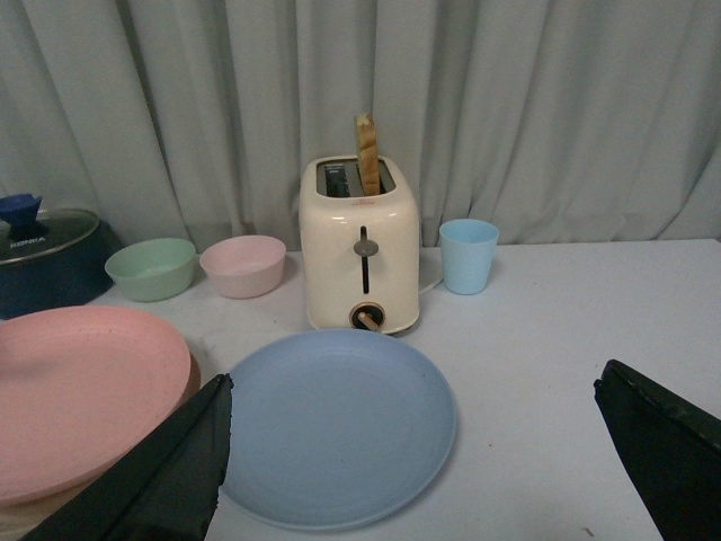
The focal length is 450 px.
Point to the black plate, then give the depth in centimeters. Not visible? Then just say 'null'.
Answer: null
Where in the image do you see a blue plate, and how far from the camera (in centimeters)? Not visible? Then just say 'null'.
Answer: <332, 423>, 42 centimetres
